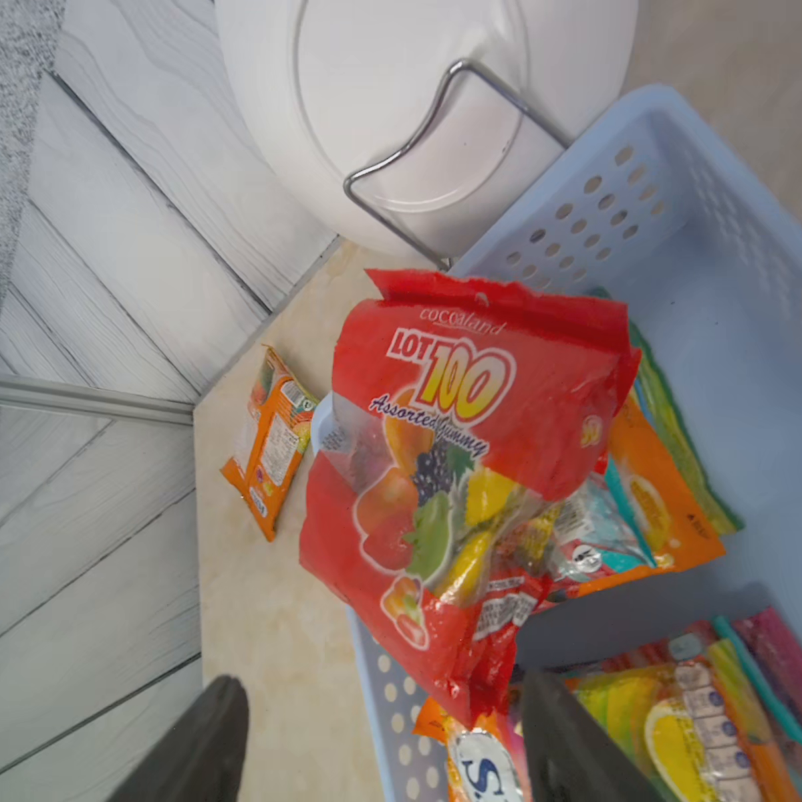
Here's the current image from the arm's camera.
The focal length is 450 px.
Question: How far above or below the gripper's pointing line is the red candy bag at column 481, row 374 in the wrist camera image, in inches?
Answer: 1.2 up

Question: How far left or right of the fingertips is the red candy bag at column 481, row 374, in inches?
Answer: 1.4 to the right

Question: Forward distance along the gripper's pointing direction, fingertips to the red candy bag at column 481, row 374, in inches? Digits only.
Answer: 3.8

